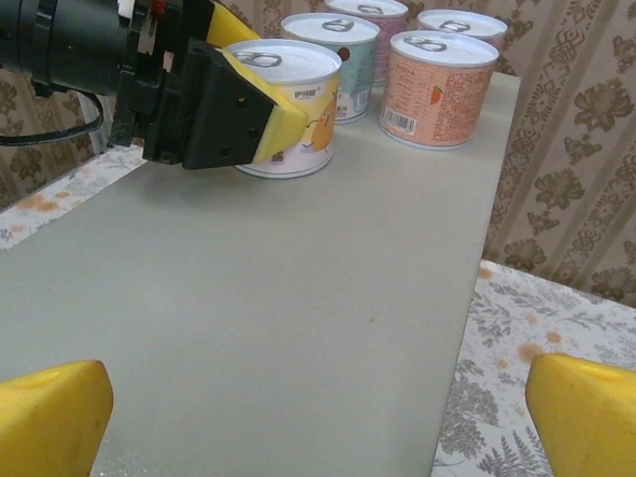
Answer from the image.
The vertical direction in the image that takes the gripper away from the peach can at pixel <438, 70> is down.
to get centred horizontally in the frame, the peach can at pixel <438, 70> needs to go left.
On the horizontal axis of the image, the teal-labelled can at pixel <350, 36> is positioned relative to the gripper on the right.
